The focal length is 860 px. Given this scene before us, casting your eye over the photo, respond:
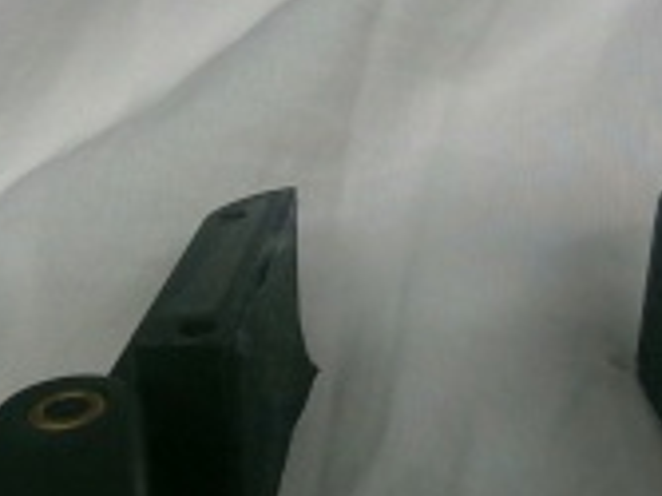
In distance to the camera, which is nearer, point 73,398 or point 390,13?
point 73,398

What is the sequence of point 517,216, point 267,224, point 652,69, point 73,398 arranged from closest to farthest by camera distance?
point 73,398
point 267,224
point 517,216
point 652,69

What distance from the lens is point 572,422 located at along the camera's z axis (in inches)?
3.95

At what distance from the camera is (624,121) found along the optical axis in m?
0.140

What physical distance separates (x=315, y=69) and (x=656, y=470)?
86mm

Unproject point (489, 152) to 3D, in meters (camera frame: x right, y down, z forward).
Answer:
(0.025, -0.015, 0.133)

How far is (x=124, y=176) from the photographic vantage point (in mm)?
133

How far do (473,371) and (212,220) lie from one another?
3.7 centimetres

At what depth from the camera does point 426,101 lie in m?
0.146

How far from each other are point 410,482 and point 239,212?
4.2 centimetres

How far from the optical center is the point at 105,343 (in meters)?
0.110

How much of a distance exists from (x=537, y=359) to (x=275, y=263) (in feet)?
0.119

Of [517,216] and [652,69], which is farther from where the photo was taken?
[652,69]

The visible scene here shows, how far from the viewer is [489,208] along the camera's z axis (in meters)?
0.123

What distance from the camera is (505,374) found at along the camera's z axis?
0.105m

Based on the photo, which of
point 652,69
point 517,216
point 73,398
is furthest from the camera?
point 652,69

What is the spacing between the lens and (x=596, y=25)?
0.497 feet

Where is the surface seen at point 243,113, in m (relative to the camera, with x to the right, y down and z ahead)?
(-0.014, -0.023, 0.146)

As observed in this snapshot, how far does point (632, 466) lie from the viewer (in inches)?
3.82

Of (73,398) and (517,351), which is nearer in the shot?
(73,398)

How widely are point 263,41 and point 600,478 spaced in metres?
0.094

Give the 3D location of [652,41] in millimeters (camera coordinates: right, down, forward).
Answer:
(58, -37, 149)
